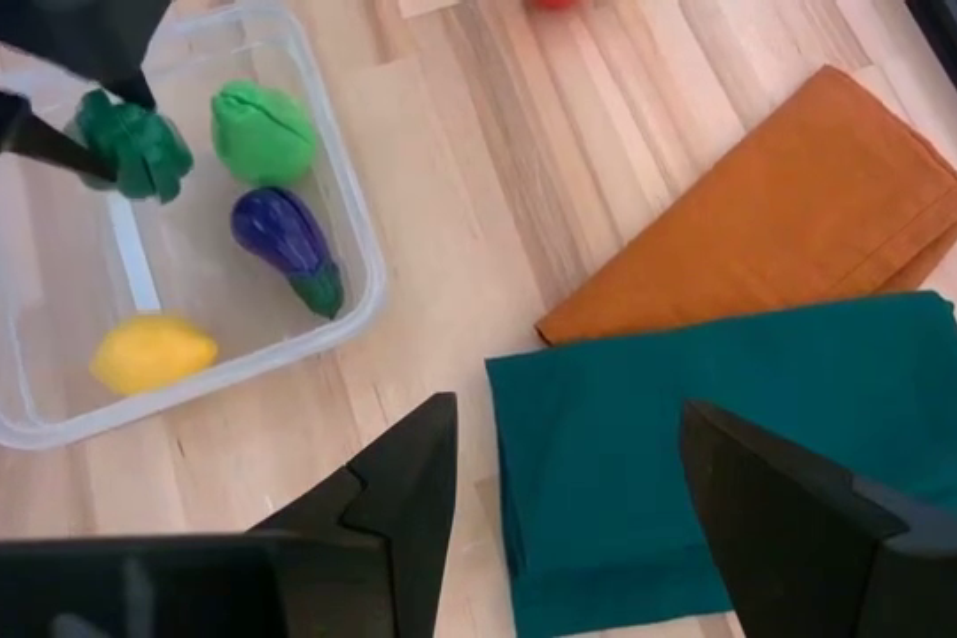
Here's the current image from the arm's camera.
What's the sideways correction so the jaws line up with the dark green cloth at 745,376? In centimetres, please.
10.4 centimetres right
Determine the axial distance between the fingertips and the dark green cloth at 745,376. In centimetres, please.
15.8 centimetres
